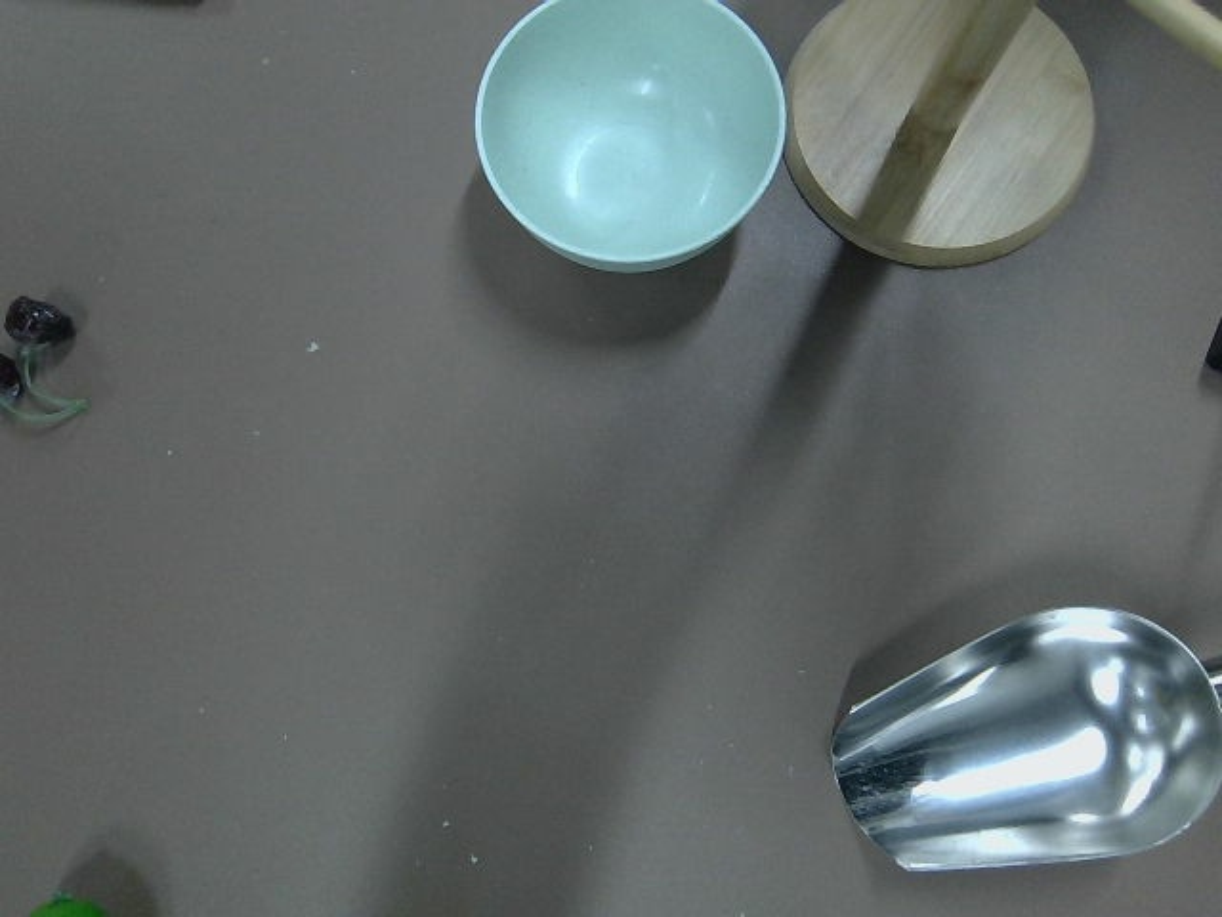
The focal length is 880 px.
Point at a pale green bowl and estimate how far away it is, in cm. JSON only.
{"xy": [631, 115], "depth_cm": 43.0}
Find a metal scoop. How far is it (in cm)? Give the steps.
Location: (1058, 740)
Opposite edges: (1018, 619), (1040, 862)
Size in the image = √((1040 - 1018)² + (862 - 619)²) = 244 px
Physical size ≈ 10.0 cm
Distance = focal length · physical size / size in the image = 880 · 10.0 / 244 = 36.1 cm
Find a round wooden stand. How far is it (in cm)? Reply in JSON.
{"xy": [944, 113], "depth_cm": 40.8}
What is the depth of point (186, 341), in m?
0.431
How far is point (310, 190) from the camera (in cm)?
44.3
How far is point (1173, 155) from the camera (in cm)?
43.1
